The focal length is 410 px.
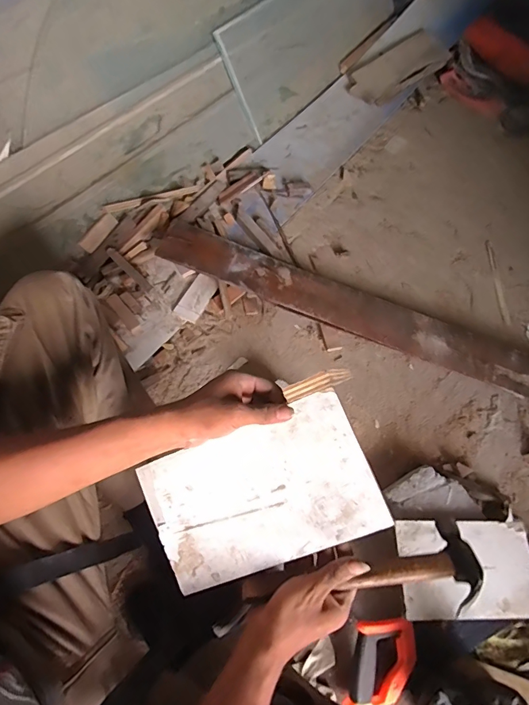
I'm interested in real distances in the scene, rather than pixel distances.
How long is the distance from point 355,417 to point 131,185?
0.744 meters

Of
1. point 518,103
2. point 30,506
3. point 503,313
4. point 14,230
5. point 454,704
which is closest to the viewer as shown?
point 30,506

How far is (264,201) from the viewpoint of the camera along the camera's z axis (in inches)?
43.36

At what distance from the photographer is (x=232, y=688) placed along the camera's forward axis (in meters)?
0.368

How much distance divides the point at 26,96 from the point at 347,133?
2.999ft

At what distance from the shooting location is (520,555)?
0.720m

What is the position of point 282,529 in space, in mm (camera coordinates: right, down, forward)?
(19, 185, 423)

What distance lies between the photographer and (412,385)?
0.934 metres

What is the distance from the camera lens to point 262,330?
3.100 ft

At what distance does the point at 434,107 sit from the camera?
4.666 ft

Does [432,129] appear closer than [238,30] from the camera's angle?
No

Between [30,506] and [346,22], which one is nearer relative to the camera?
[30,506]

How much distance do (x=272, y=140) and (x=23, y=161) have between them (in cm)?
70.6

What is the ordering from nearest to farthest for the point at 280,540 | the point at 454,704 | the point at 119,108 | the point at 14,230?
the point at 280,540 → the point at 454,704 → the point at 14,230 → the point at 119,108

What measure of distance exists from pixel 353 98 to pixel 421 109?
9.85 inches

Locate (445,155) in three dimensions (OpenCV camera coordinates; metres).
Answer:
(0.603, -0.654, 1.348)

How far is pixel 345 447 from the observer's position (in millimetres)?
414

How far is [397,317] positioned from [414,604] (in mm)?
592

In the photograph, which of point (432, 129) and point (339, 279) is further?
point (432, 129)

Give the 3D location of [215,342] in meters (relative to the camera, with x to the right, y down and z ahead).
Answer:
(-0.110, -0.023, 0.919)

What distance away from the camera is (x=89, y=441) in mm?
385

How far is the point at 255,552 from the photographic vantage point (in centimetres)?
43.1

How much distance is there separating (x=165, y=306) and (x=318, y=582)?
0.687 m
